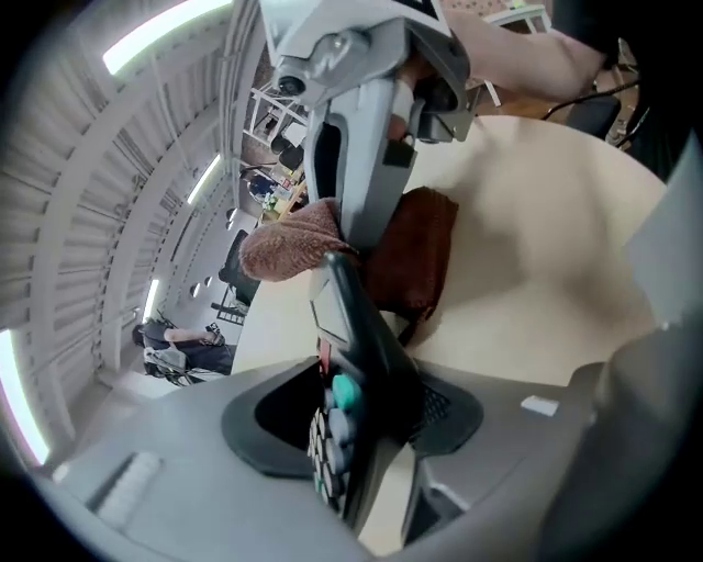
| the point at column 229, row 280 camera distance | 45.2 inches |
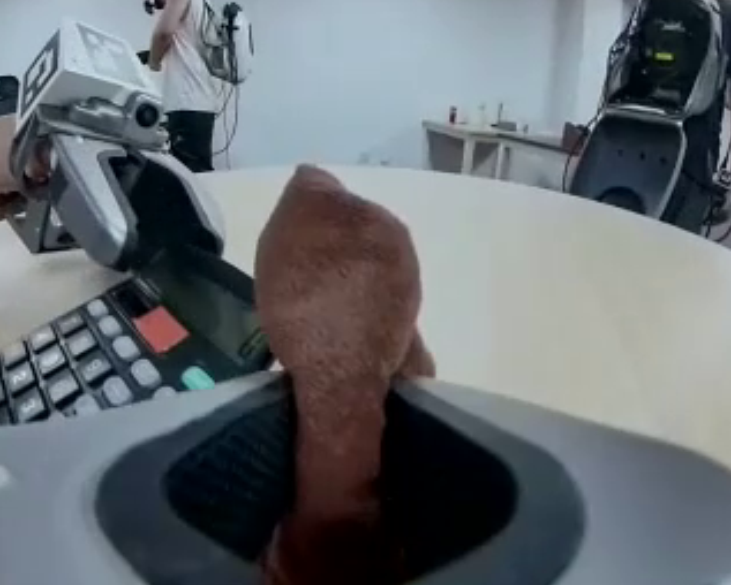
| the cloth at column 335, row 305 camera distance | 3.5 inches |
